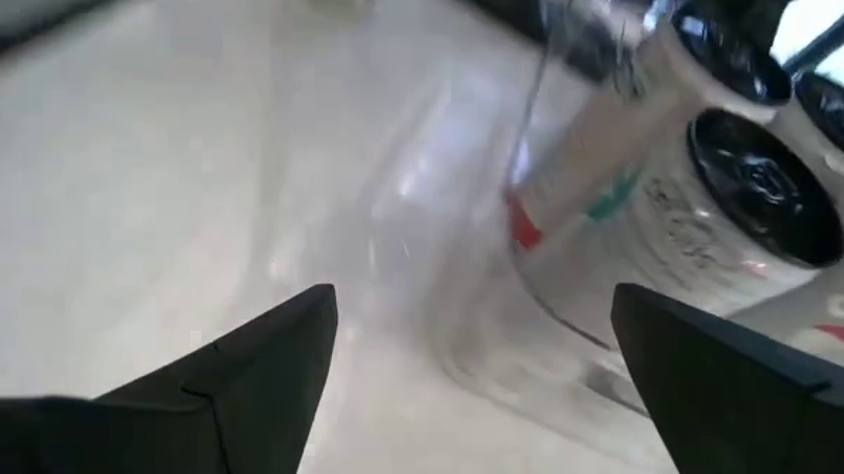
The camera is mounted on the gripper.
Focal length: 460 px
How far is the silvery soda can at (694, 68) from my fingertips?
=> 113 mm
